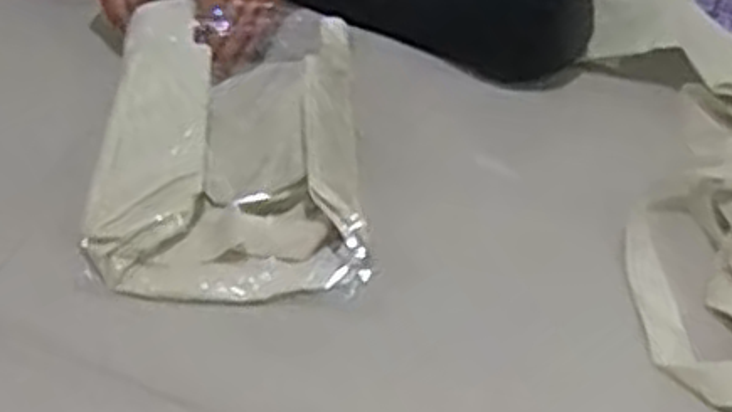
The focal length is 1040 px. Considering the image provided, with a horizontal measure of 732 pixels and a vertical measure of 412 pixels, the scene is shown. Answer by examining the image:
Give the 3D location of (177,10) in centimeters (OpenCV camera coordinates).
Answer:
(-18.0, -18.7, 98.1)

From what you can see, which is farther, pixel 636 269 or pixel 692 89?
pixel 692 89

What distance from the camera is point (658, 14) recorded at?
3.662ft

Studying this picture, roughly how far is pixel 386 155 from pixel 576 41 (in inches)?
9.70

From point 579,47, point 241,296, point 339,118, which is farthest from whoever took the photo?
point 579,47

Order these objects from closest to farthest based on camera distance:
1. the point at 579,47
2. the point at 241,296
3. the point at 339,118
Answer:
the point at 241,296 < the point at 339,118 < the point at 579,47

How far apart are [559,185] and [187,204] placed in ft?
1.15

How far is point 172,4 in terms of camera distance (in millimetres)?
988

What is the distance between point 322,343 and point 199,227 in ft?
0.47

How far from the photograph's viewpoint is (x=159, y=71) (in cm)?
94.5

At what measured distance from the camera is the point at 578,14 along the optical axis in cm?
108.5

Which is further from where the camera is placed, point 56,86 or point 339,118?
point 56,86

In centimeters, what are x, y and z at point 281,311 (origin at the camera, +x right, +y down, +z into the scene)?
(-6.9, 8.6, 85.3)

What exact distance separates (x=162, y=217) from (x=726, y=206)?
1.581 feet

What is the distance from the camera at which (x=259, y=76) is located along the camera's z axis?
1034 millimetres

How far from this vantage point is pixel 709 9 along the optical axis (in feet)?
3.83

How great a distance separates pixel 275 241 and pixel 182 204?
0.08 m

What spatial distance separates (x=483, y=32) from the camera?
1.09 m

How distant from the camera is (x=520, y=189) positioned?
1.02 meters

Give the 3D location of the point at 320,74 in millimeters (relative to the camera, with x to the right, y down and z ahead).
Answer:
(-43, -123, 977)

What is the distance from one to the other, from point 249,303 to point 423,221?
195mm

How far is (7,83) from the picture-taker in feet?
3.62
